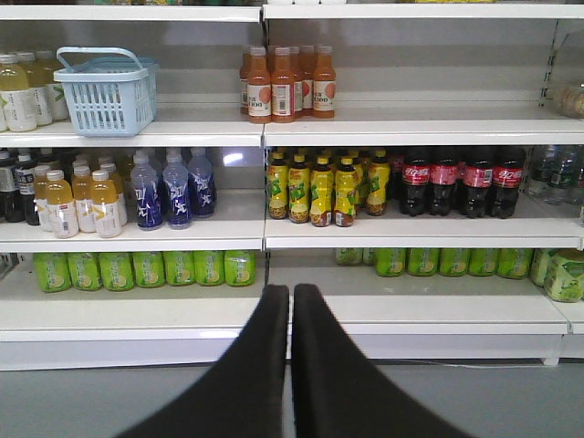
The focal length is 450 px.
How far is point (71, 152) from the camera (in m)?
1.338
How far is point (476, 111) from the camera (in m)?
1.410
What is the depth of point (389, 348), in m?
1.209
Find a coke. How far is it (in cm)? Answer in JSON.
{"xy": [416, 163], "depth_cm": 115.7}
